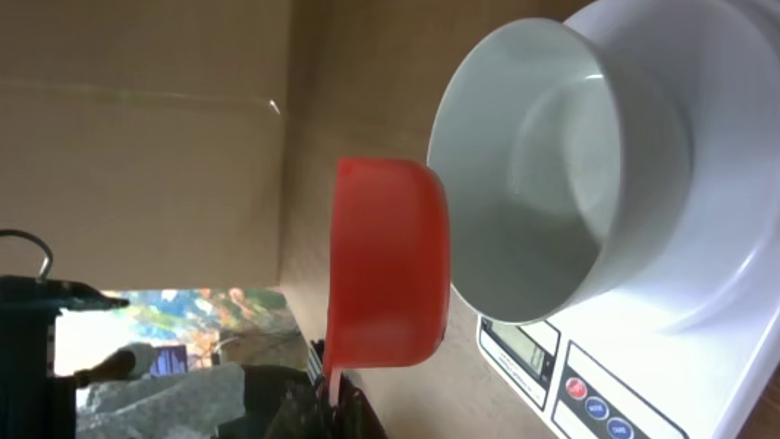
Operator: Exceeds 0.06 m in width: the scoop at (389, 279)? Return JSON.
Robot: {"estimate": false}
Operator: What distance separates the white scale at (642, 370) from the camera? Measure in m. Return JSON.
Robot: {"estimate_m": 0.203}
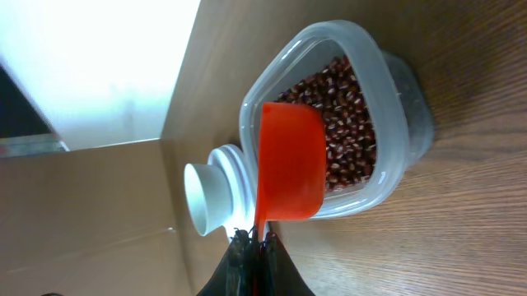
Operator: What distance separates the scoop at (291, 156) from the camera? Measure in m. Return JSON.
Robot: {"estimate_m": 0.109}
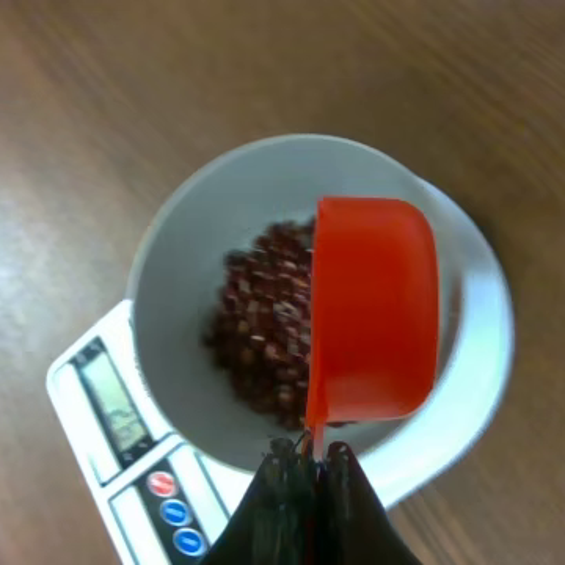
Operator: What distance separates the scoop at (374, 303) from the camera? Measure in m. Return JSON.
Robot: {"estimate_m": 0.111}
